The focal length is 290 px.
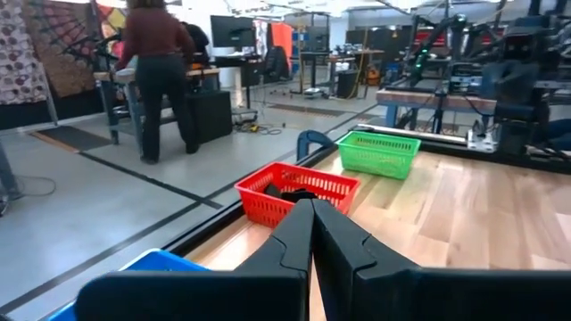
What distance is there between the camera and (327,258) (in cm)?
7.9

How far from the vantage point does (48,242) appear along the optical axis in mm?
1765

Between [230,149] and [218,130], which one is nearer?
[230,149]

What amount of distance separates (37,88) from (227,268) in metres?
4.87

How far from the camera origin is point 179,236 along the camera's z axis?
35.5 centimetres

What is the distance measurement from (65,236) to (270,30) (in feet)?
14.27

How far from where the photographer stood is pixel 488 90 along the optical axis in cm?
50.2

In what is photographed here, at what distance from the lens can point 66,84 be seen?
4.05 meters

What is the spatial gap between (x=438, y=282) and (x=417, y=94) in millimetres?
1814

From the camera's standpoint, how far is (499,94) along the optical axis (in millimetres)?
475

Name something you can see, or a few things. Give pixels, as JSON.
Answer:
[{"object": "red basket", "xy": [297, 193]}, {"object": "person", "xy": [161, 72]}]

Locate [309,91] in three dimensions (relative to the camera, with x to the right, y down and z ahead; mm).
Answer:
(440, -1450, 5848)

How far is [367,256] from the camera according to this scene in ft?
0.21

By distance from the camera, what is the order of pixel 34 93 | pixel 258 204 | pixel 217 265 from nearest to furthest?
pixel 217 265 < pixel 258 204 < pixel 34 93

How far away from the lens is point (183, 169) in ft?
9.38

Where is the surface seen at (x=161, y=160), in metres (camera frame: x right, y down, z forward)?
(-1.344, -0.033, 3.088)

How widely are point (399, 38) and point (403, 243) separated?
17.685ft

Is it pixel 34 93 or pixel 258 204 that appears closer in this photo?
pixel 258 204
